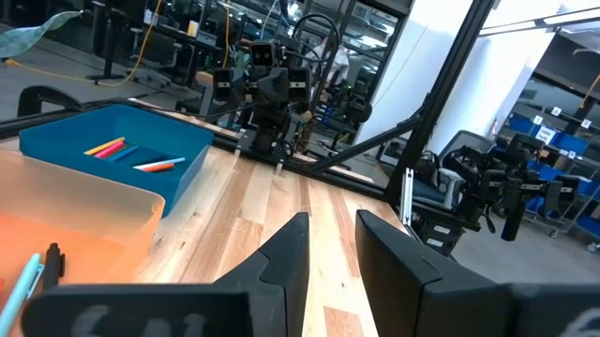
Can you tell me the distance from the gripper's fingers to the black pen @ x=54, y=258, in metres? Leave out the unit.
0.298
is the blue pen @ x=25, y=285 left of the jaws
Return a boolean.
true
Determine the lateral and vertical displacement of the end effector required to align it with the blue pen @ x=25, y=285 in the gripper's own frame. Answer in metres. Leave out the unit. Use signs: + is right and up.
(-0.239, -0.117)
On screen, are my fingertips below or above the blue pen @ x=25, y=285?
above
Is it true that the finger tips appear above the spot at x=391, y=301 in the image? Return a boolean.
true
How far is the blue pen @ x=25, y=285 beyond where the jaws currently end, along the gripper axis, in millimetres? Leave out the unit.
103
